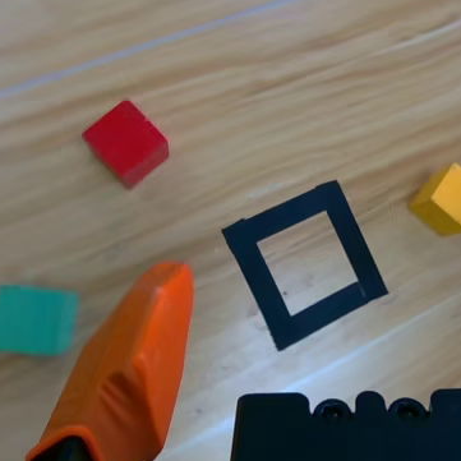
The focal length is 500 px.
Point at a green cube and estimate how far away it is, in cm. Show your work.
Position in the image: (35, 319)
Endpoints: (29, 354), (37, 287)
Size in the image = sqrt((37 - 29)**2 + (354 - 287)**2) = 67 px
Real size ~ 4.2 cm
Depth = focal length * real size / size in the image = 500 * 4.2 / 67 = 31.3 cm
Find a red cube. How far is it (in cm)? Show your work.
Position in the image: (123, 138)
Endpoints: (105, 116), (151, 170)
Size in the image = sqrt((151 - 105)**2 + (170 - 116)**2) = 71 px
Real size ~ 4.7 cm
Depth = focal length * real size / size in the image = 500 * 4.7 / 71 = 33.1 cm
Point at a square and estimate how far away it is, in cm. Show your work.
Position in the image: (287, 327)
Endpoints: (279, 206), (334, 321)
Size in the image = sqrt((334 - 279)**2 + (321 - 206)**2) = 127 px
Real size ~ 10.0 cm
Depth = focal length * real size / size in the image = 500 * 10.0 / 127 = 39.4 cm
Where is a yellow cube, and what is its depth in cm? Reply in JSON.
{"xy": [450, 204], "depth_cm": 38.9}
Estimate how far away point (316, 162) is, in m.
0.41
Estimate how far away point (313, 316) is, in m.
0.39
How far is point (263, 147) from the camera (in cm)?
39.8
